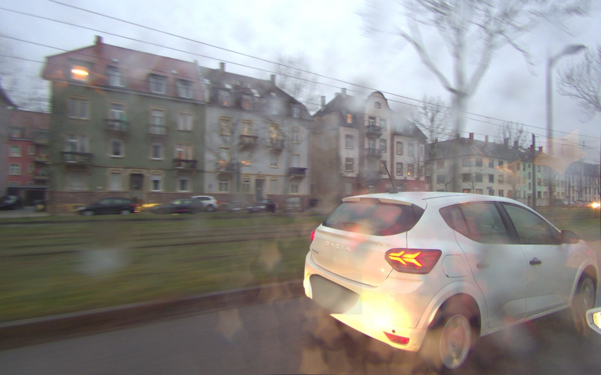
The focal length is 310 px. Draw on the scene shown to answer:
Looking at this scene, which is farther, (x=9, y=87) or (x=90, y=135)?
(x=90, y=135)

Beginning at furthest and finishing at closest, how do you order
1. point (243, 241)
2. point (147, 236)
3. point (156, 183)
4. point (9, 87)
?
1. point (156, 183)
2. point (9, 87)
3. point (147, 236)
4. point (243, 241)

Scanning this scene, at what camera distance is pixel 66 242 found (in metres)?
8.03

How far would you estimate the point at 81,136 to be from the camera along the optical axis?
1213 inches

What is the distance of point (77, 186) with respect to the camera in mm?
30356

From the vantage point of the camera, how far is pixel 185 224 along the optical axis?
13183 mm

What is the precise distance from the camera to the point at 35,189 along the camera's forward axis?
43.5m

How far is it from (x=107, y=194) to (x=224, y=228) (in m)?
26.3

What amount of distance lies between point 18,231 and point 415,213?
1374 centimetres

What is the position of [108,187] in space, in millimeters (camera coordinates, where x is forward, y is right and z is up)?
(31478, -19889, 214)

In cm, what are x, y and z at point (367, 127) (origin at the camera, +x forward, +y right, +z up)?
(4878, 1019, 949)

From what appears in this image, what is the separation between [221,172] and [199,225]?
2592 centimetres

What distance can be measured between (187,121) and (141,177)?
7.91 metres

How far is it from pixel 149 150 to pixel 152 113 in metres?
3.96

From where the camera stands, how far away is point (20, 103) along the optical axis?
12087 mm

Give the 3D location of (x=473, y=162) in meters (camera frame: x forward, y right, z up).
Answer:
(63.80, 35.36, 5.46)

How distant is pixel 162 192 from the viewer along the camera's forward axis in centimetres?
3399

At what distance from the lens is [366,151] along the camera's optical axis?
48685 millimetres

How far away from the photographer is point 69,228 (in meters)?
11.2

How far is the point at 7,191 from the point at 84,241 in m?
48.2

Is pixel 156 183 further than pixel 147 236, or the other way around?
pixel 156 183

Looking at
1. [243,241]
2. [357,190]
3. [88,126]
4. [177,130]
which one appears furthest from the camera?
[357,190]

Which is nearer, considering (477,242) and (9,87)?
(477,242)
